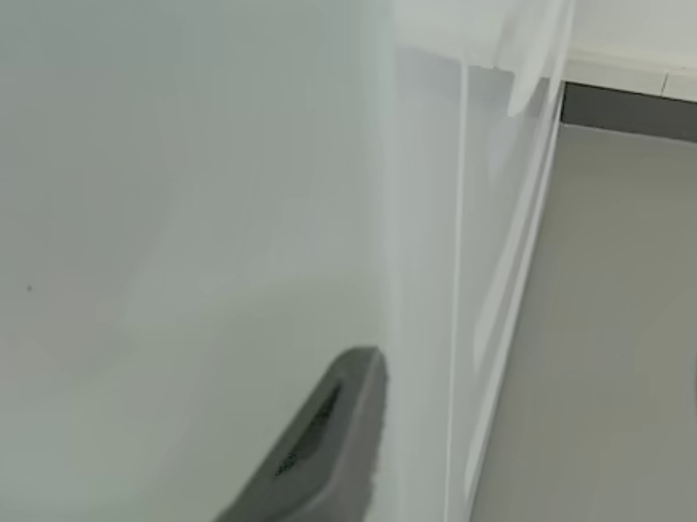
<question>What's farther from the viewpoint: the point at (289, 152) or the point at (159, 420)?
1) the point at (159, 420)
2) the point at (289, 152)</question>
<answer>1) the point at (159, 420)</answer>
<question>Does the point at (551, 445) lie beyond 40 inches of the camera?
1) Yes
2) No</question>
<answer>2) No</answer>
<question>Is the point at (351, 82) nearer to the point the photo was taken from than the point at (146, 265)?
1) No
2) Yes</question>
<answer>2) Yes</answer>
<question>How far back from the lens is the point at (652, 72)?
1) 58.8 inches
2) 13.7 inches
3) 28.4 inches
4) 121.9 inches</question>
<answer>3) 28.4 inches</answer>
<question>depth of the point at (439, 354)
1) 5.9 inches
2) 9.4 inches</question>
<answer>2) 9.4 inches</answer>
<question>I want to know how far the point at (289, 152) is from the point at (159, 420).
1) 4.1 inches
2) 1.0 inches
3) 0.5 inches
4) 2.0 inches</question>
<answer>1) 4.1 inches</answer>
